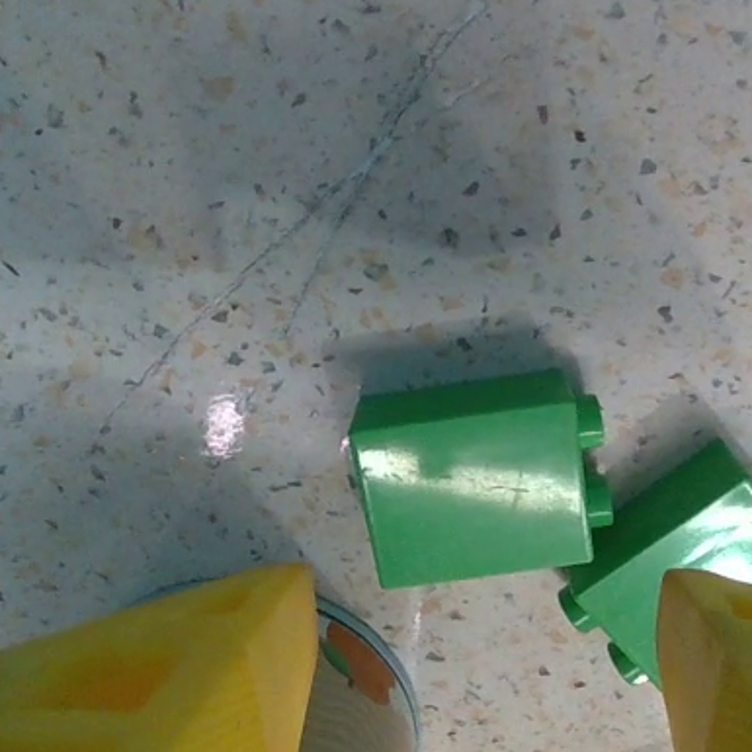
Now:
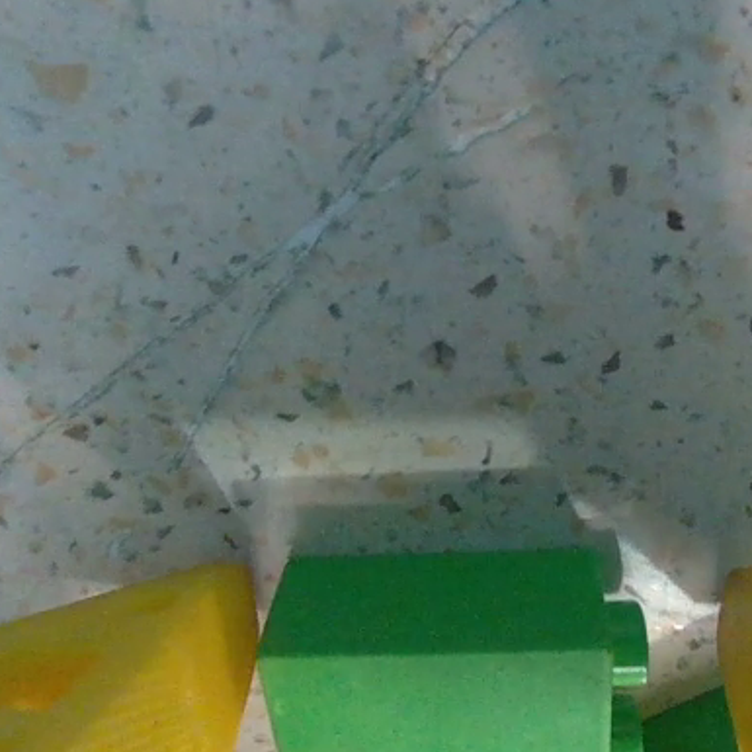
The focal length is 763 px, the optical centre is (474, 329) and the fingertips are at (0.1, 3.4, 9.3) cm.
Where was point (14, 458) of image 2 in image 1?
[178, 340]
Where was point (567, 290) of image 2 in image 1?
[521, 186]
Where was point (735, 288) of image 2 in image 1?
[623, 174]
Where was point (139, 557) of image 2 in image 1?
[259, 408]
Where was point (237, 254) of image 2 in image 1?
[321, 183]
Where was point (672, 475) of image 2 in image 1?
[606, 308]
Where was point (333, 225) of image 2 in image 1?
[377, 159]
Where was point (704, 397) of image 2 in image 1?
[617, 250]
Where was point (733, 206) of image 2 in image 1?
[612, 123]
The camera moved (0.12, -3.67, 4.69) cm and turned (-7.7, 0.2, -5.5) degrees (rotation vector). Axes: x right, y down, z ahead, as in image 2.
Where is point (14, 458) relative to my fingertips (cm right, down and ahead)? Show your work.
In image 1: (178, 340)
Lens distortion: small
With the camera's turn undone = (178, 340) rotated by (7.7, -0.2, 5.5) degrees = (177, 208)
Shift in y = 208 - 458 = -250 px
Pixels from centre = 208 - 329 = -121 px
Depth = (focal length * move down - pixels from centre * move ahead) / shift = (763 * (-3.67) - (-121) * 4.69) / (-250) = (-2800.21 - (-567.49)) / (-250) = -2232.72 / (-250) = 8.9 cm
Right of the camera = (x - centre x) * depth / focal length = (14 - 474) * 8.9 / 763 = -5.4 cm
Down from the camera = (y - centre y) * depth / focal length = (458 - 329) * 8.9 / 763 = 1.5 cm
Offset = (right, down, depth) - fingertips = (-5.4, 1.5, 8.9) - (0.1, 3.4, 9.3) = (-5.5, -1.9, -0.4) cm
Between the fingers? no
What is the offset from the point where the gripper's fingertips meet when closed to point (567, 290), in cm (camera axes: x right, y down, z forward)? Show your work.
In image 1: (521, 186)
Lens distortion: small
With the camera's turn undone = (521, 186) rotated by (7.7, -0.2, 5.5) degrees = (539, 82)
Shift in y = 82 - 290 = -208 px
Pixels from centre = 82 - 329 = -247 px
Depth = (focal length * move down - pixels from centre * move ahead) / shift = (763 * (-3.67) - (-247) * 4.69) / (-208) = (-2800.21 - (-1158.43)) / (-208) = -1641.78 / (-208) = 7.9 cm
Right of the camera = (x - centre x) * depth / focal length = (567 - 474) * 7.9 / 763 = 1.0 cm
Down from the camera = (y - centre y) * depth / focal length = (290 - 329) * 7.9 / 763 = -0.4 cm
Offset = (right, down, depth) - fingertips = (1.0, -0.4, 7.9) - (0.1, 3.4, 9.3) = (0.9, -3.8, -1.4) cm
Between the fingers? no
